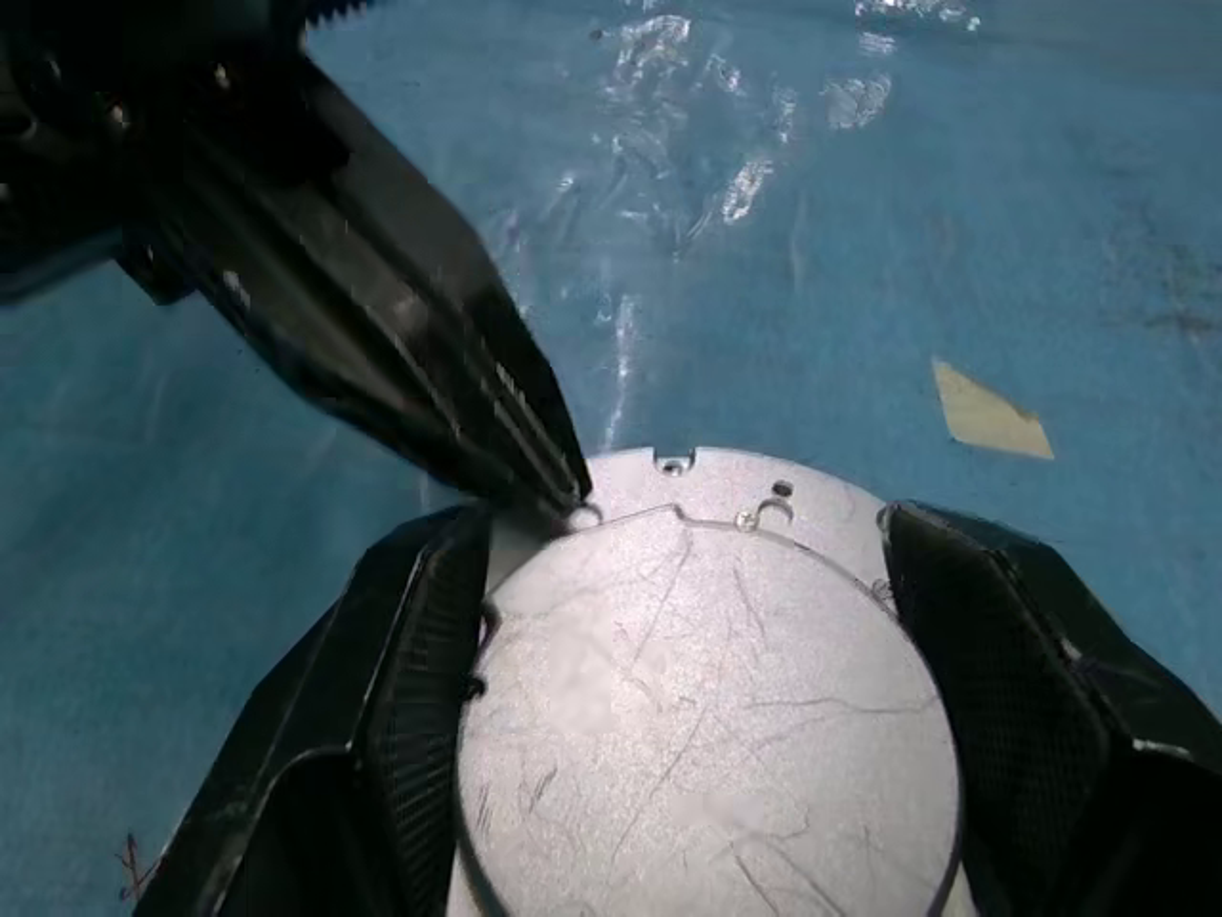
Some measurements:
Estimate the actual length of the small tan scrap @ x=993, y=417. Use mm.
Answer: 25 mm.
What's the range from the camera to the small tan scrap @ x=993, y=417 in mm?
Answer: 157 mm.
